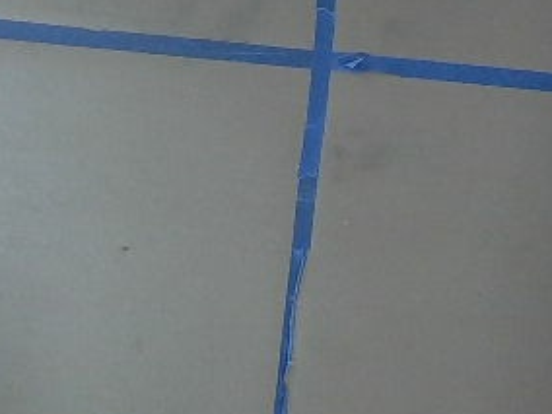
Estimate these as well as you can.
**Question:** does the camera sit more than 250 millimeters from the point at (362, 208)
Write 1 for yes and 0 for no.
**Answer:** 1

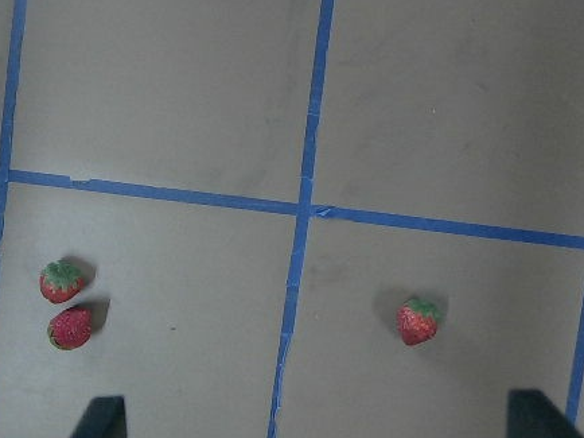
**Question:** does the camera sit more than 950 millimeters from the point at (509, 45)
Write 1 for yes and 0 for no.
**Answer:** 0

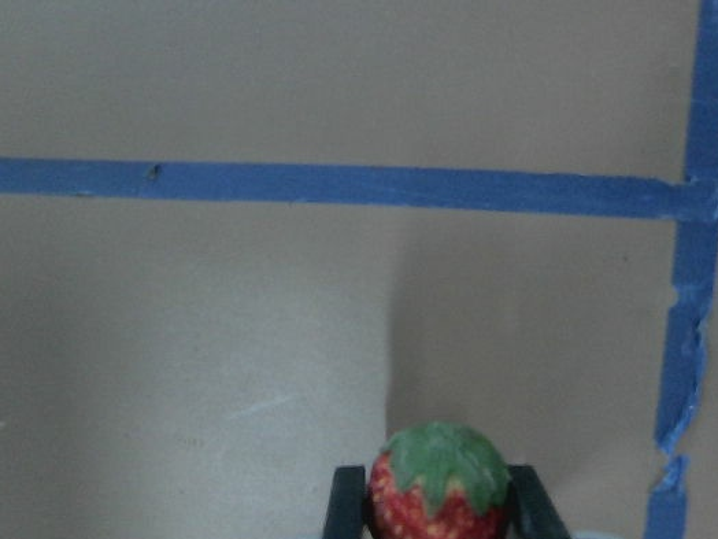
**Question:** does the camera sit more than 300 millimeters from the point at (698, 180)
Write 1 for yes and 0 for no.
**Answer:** 0

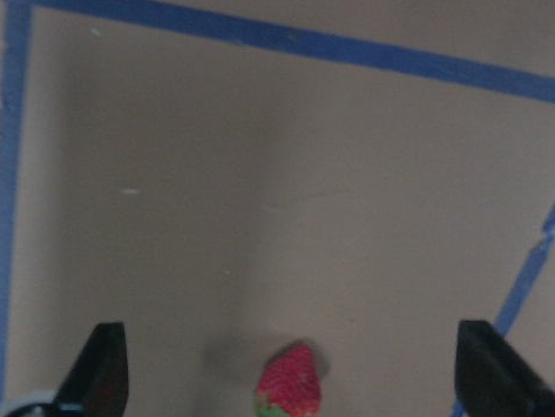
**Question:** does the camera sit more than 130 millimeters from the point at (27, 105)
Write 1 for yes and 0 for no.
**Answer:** 1

